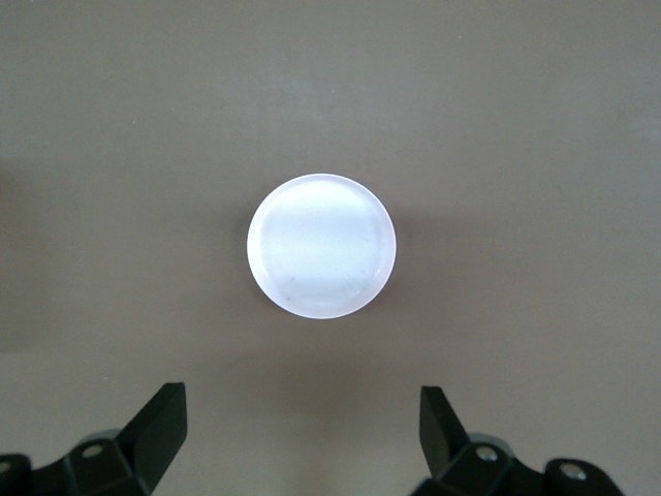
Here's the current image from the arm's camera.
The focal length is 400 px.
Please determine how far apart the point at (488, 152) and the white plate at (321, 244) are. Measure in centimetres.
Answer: 23.5 centimetres
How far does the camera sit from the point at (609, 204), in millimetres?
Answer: 506 millimetres
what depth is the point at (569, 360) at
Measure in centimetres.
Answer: 55.3 centimetres
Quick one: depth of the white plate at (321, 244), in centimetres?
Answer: 50.8 centimetres
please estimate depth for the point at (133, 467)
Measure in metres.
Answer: 0.113 metres
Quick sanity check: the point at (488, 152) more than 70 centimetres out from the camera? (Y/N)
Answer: N
